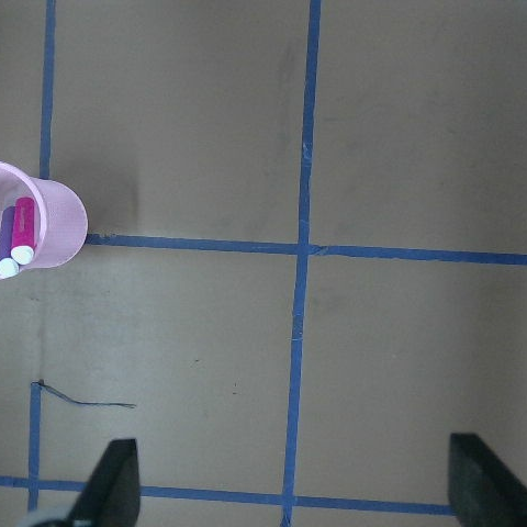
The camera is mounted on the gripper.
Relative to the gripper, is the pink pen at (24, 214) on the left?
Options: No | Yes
Yes
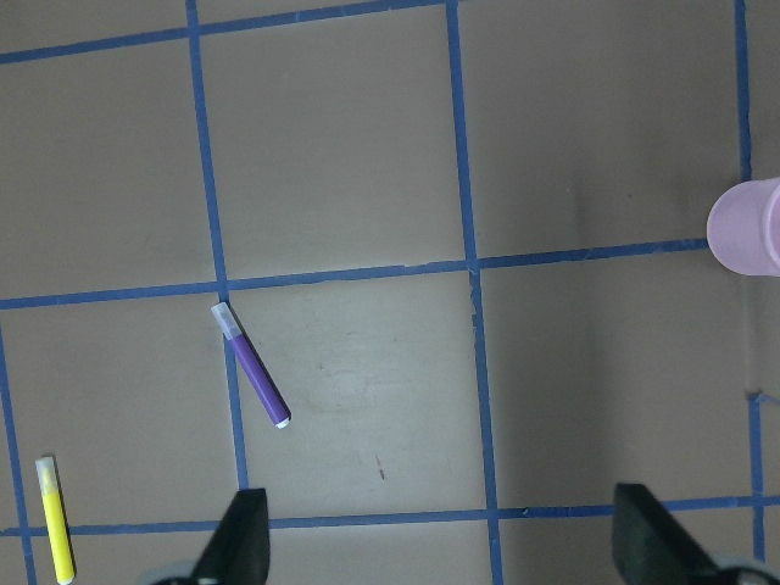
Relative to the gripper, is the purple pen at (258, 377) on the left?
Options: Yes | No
Yes
